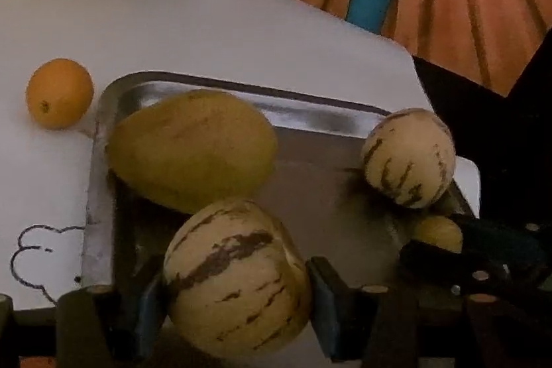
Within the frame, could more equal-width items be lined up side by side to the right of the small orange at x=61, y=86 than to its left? Yes.
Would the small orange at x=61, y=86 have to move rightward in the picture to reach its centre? Yes.
